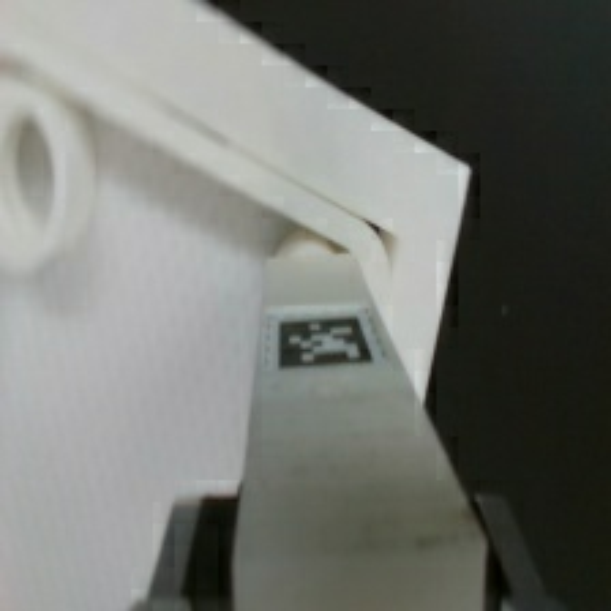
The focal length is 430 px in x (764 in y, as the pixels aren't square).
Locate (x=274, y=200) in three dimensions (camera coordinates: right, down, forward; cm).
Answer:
(-1.2, -1.9, 14.8)

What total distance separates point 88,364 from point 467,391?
162 mm

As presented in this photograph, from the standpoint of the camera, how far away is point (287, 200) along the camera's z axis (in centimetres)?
14.8

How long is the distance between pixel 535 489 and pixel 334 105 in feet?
0.466

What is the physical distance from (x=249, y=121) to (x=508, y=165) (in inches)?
4.36

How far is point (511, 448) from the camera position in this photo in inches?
7.82

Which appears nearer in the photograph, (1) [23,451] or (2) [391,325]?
(2) [391,325]

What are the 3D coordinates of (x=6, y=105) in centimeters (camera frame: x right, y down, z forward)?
(-10.3, -3.7, 14.6)

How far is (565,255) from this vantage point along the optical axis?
0.621ft

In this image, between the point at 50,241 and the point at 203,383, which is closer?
the point at 50,241

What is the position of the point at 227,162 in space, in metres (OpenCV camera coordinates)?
(-0.028, -0.026, 0.145)

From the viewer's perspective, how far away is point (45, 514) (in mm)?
183

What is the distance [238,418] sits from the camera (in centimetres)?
18.4

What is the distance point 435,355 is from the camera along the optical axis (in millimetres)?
191

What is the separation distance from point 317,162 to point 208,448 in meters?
0.086

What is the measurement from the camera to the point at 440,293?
0.157 m

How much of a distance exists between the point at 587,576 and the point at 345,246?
16.1 centimetres

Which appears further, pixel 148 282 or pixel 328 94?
pixel 148 282

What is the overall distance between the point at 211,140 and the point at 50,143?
0.054 metres

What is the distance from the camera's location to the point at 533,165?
0.183 m

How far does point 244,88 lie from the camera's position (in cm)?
14.3
